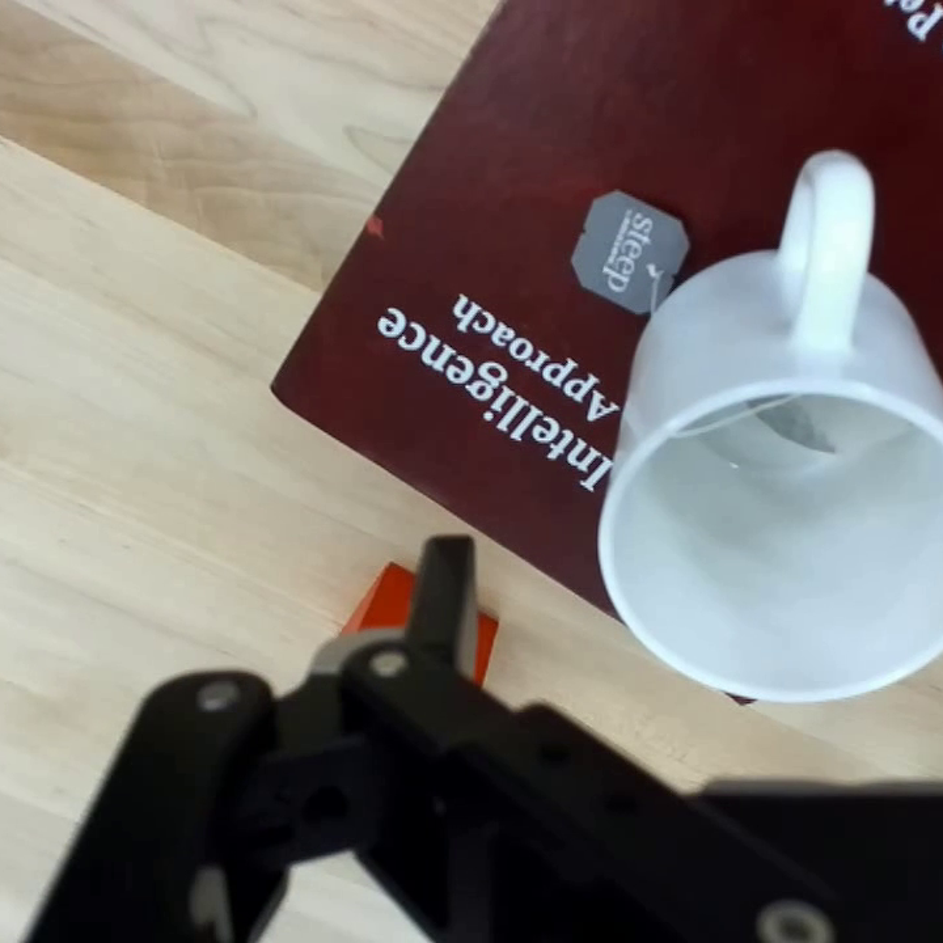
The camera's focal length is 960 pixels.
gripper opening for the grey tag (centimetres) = 2.7
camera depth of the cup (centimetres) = 24.3
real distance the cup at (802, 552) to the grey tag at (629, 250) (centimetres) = 9.1
